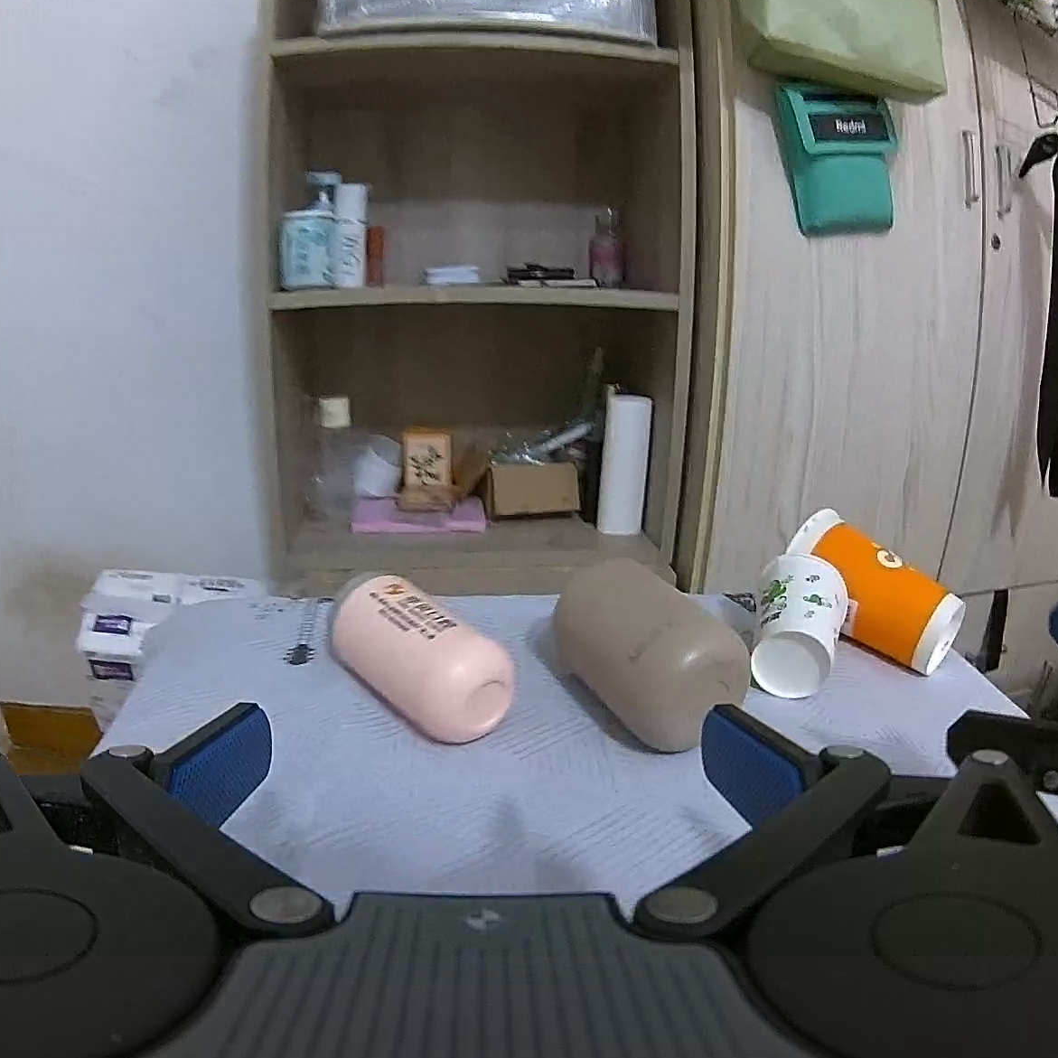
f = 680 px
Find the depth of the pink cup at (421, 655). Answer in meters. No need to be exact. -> about 0.34 m
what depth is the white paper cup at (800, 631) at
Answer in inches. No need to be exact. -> about 15 in
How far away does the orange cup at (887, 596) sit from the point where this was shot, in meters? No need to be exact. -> about 0.41 m
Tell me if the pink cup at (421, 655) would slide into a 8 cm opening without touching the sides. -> yes
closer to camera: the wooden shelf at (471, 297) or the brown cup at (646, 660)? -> the brown cup
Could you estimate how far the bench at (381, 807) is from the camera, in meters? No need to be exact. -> about 0.31 m
